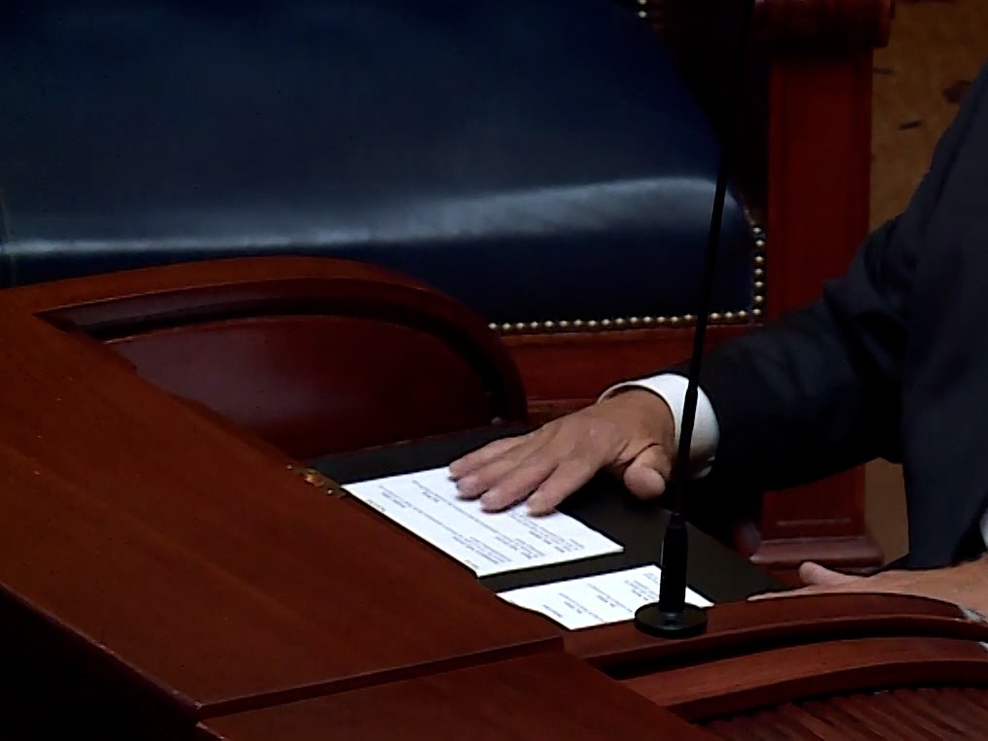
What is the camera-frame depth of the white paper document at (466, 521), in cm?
1080.3
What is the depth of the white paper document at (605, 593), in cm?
1064.7
